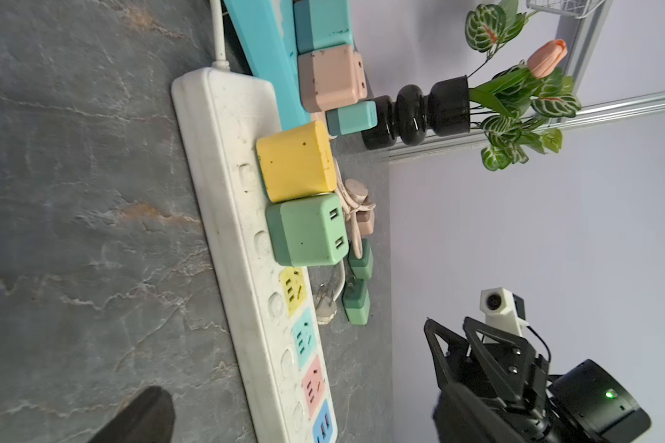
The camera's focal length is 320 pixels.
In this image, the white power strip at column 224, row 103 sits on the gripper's left.
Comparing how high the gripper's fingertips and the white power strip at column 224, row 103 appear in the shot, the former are lower.
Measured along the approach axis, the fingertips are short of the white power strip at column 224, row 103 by 13.0 centimetres.
